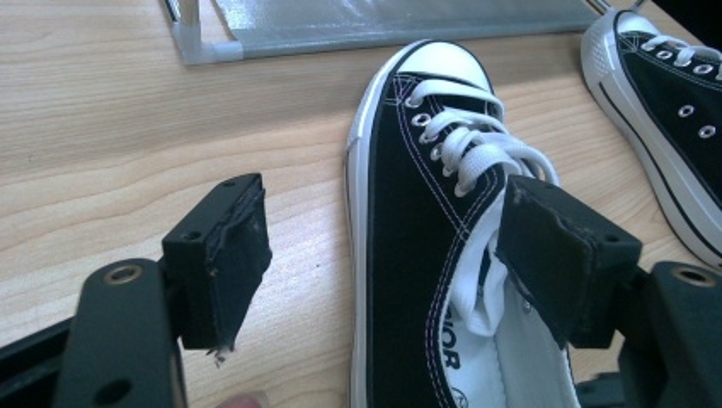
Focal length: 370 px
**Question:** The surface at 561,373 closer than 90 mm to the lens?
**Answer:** no

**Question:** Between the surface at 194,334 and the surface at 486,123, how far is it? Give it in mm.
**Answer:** 151

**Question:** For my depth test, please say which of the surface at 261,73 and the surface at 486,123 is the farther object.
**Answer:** surface at 261,73

